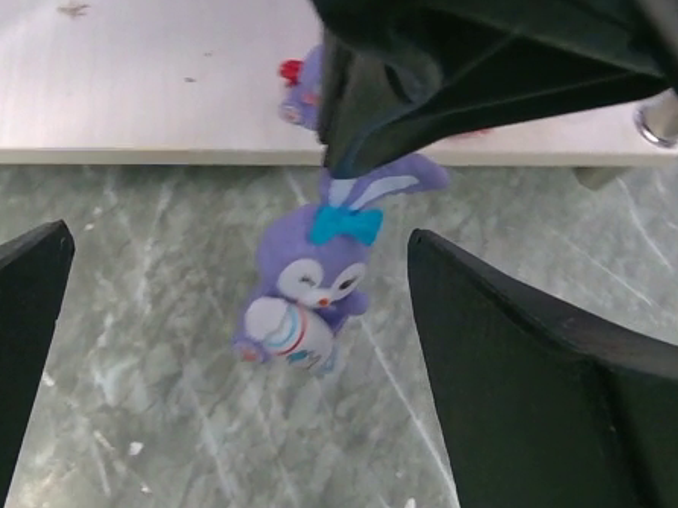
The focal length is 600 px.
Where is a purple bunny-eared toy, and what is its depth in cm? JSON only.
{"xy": [313, 251], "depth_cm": 17.7}
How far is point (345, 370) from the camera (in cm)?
32.8
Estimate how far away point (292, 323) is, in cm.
17.8
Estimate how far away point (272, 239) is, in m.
0.184
